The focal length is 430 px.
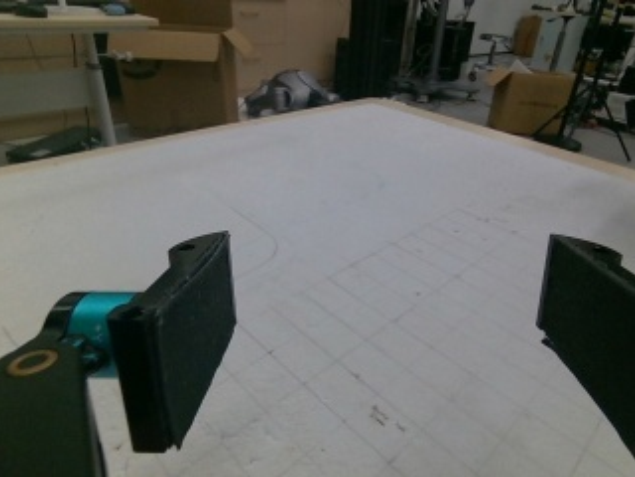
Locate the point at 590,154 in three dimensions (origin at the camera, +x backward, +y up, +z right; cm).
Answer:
(-230.6, 47.3, 152.9)

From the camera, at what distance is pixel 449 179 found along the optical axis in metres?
0.376

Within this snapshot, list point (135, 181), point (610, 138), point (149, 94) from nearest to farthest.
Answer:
point (135, 181) → point (149, 94) → point (610, 138)

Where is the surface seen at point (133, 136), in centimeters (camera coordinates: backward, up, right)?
(-224.2, 51.8, -92.6)

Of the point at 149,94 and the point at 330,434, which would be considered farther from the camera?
the point at 149,94

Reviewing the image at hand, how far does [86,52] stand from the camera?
1679 millimetres

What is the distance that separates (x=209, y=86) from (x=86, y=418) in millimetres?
2311

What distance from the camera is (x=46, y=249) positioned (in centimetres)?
26.3

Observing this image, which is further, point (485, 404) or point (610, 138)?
point (610, 138)

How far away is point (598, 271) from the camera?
7.8 centimetres

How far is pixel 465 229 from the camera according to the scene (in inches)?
11.88

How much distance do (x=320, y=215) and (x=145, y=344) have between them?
249 millimetres

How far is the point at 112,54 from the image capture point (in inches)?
70.47

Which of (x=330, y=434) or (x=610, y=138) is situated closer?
(x=330, y=434)

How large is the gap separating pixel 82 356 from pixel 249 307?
0.521 ft

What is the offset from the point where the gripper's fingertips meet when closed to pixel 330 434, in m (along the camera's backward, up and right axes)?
(-0.050, -0.066, -0.012)

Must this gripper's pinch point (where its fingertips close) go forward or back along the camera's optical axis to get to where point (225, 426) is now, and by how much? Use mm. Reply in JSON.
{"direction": "forward", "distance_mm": 52}

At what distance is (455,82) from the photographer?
12.023 feet

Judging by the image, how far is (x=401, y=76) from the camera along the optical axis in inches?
142.63

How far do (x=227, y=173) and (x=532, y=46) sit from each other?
4.526 m

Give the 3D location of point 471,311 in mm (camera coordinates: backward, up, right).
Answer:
(-226, -39, 83)

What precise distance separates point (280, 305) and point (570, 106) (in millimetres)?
2797

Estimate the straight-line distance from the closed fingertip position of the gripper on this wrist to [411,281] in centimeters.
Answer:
14.0

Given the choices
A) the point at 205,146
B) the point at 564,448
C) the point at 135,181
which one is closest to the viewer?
the point at 564,448

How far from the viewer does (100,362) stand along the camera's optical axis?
0.240 ft

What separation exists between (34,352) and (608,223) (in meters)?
0.368

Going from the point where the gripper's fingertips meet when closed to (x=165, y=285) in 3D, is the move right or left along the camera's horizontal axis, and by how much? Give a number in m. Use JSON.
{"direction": "left", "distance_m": 0.043}
